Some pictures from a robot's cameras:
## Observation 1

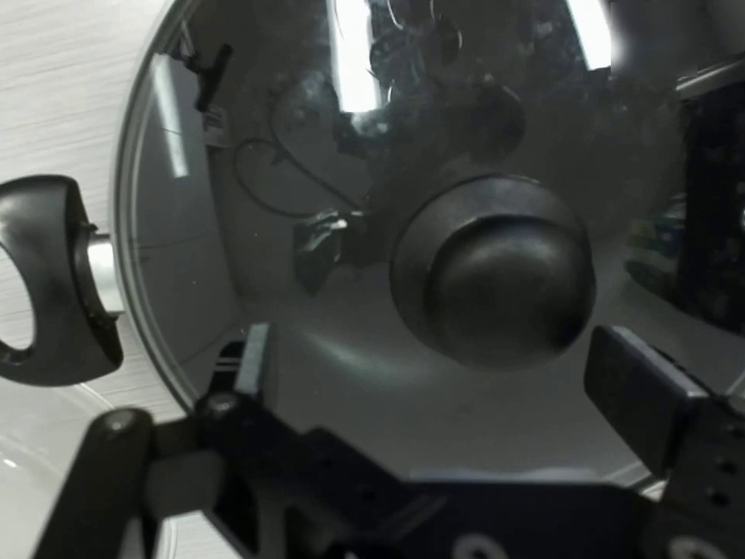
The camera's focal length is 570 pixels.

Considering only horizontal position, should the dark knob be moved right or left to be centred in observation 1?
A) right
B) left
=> B
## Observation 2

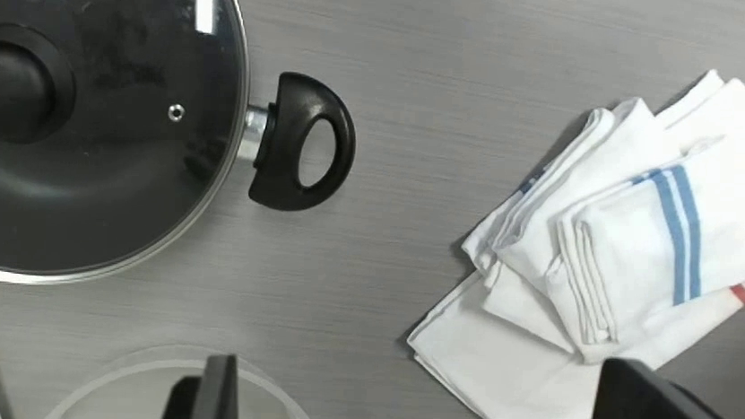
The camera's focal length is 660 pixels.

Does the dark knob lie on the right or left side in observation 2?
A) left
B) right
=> A
